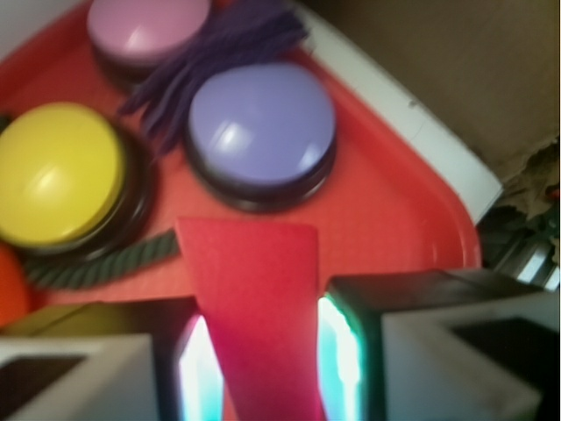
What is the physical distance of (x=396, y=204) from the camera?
170 mm

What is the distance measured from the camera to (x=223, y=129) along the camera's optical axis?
13.3cm

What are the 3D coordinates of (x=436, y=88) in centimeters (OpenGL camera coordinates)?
(11.1, 8.3, -18.1)

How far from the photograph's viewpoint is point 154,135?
15.2 centimetres

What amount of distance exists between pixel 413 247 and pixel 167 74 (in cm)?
16.1

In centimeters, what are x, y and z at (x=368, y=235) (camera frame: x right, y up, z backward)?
(5.8, -1.2, -16.4)

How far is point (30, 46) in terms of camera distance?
173mm

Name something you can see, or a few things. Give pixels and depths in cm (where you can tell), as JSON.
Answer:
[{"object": "red block", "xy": [254, 299]}, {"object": "purple-blue button", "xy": [261, 132], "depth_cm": 13.4}]

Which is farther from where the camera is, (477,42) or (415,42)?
(415,42)

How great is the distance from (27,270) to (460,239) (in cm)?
22.7

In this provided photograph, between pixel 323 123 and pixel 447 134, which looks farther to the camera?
pixel 447 134

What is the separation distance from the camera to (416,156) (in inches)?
6.22

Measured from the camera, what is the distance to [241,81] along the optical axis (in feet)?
0.45

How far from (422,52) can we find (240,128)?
5.23 inches

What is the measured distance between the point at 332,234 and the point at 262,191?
50 mm

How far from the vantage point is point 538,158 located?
168 millimetres

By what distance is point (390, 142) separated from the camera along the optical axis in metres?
0.16
